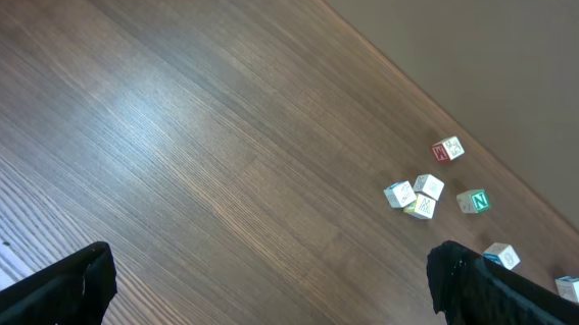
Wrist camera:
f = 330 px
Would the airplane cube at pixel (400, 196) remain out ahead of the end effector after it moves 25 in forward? No
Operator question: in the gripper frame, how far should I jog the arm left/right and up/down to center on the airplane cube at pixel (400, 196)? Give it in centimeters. Right 18.2 cm, then down 21.6 cm
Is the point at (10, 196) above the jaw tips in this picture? Yes
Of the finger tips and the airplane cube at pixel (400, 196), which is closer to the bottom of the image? The finger tips
